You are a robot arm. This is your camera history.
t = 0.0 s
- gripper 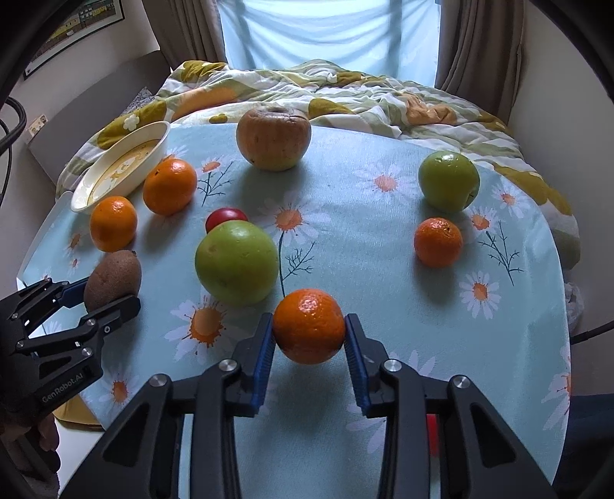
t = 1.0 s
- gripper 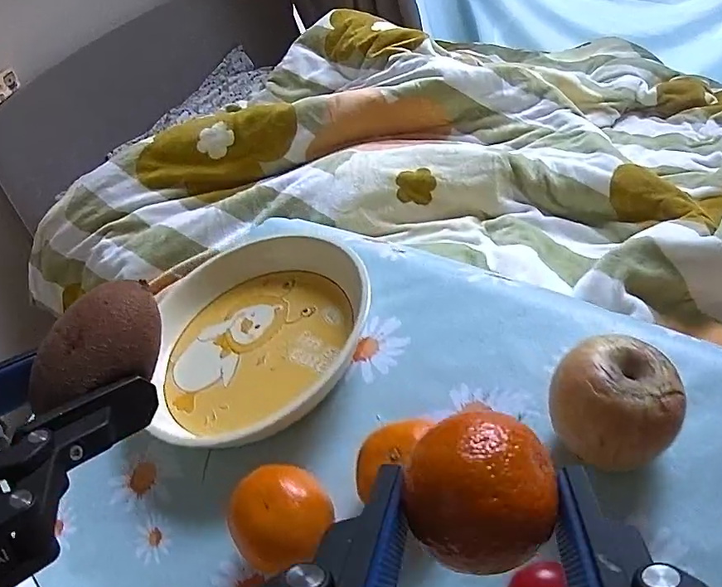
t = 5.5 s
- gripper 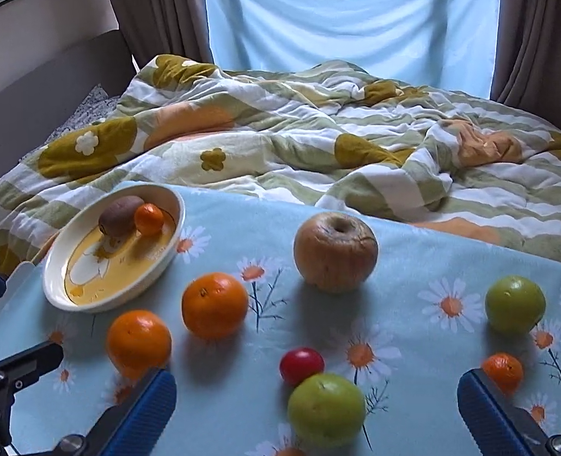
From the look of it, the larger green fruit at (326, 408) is 0.179 metres from the camera.
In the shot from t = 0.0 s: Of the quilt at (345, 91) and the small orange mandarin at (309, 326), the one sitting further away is the quilt.
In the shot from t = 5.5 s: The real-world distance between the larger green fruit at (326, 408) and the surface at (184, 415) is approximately 0.124 metres.
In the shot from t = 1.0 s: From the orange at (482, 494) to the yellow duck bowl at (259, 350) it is 0.304 metres.
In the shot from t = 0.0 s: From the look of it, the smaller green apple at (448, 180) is 0.152 metres from the camera.
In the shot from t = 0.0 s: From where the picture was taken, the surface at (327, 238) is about 0.177 metres away.
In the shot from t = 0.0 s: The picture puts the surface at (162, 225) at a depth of 0.203 metres.
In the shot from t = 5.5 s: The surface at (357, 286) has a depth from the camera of 0.276 metres.
